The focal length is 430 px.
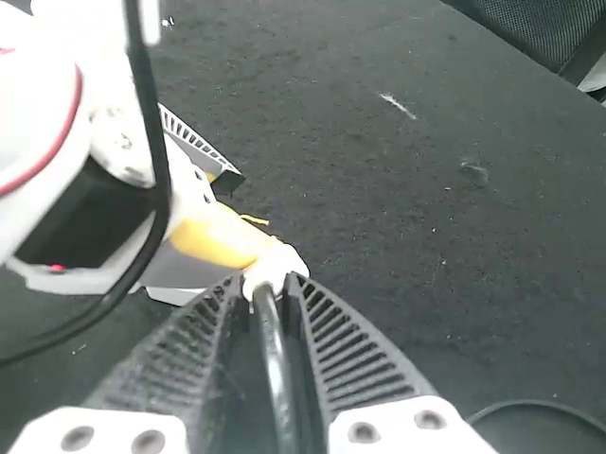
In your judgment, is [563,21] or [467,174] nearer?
[467,174]

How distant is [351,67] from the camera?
0.350 metres

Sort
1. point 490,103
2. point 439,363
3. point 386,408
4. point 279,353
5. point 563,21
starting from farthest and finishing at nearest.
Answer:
point 563,21 → point 490,103 → point 439,363 → point 279,353 → point 386,408

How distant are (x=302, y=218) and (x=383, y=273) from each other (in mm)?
57

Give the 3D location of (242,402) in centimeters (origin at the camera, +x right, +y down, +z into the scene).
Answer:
(-2.5, 8.2, 19.4)

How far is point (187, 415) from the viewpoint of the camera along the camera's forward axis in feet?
0.256

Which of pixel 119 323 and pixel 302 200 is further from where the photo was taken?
pixel 302 200

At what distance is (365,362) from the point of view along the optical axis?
9.0 centimetres

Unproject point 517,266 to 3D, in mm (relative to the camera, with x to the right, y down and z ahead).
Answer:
(132, 27, 259)

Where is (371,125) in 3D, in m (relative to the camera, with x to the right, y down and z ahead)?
(0.054, -0.069, 0.312)

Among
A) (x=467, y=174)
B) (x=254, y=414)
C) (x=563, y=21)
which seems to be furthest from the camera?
(x=563, y=21)

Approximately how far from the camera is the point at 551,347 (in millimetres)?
232

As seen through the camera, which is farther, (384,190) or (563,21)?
(563,21)

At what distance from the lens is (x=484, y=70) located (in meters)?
0.376

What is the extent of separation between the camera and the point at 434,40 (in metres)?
0.393

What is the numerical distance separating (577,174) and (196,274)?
30.0 cm

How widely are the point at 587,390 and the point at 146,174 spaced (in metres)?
0.240

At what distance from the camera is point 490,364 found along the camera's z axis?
0.221 metres

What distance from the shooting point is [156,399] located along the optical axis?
8.1 centimetres

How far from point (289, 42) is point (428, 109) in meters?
0.127

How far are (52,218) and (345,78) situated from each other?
278mm

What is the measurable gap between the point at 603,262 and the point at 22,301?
330 mm

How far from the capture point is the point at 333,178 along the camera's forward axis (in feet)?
0.908
